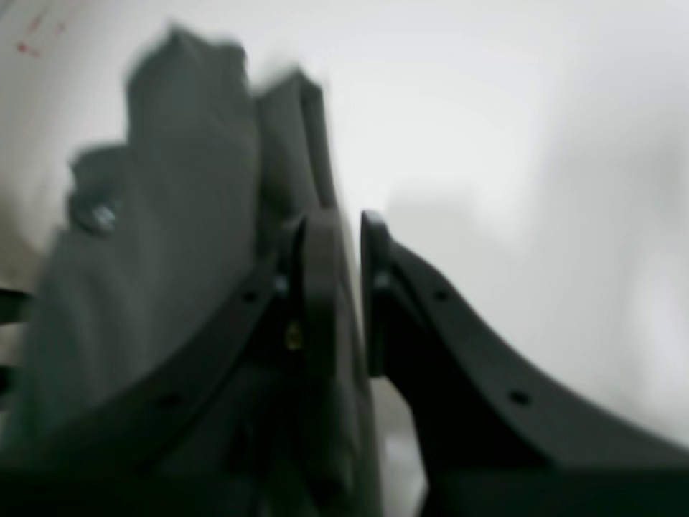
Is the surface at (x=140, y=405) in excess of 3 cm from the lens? yes
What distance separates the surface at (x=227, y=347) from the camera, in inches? Around 2.7 in.
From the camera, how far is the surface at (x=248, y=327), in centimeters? Its depth is about 7.4 cm.
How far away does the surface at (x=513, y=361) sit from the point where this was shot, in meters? Somewhere near 0.065 m.
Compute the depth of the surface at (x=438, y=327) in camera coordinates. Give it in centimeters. The camera is 7.1 cm from the surface at (x=438, y=327).
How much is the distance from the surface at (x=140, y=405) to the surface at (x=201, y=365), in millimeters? About 11 mm, straight-line.
